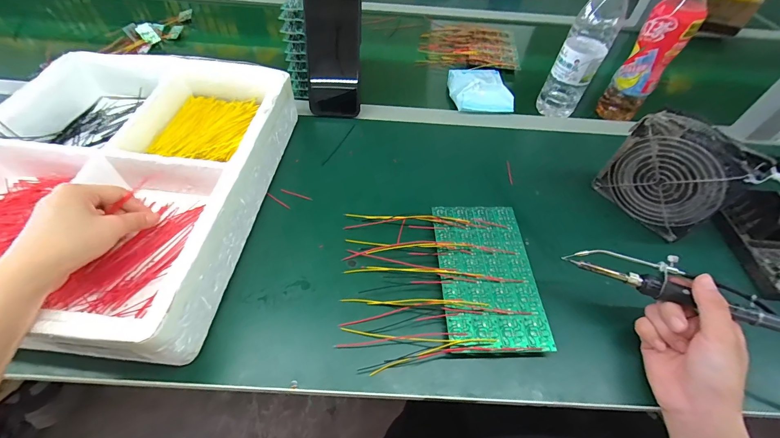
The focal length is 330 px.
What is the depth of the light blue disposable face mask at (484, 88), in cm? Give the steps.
Edge pixels: (449, 95), (513, 95)
Real span ≈ 11.2 cm
Apparent span = 513 - 449 = 64 px
Distance = focal length × real span / apparent span = 330 × 11.2 / 64 = 57.7 cm
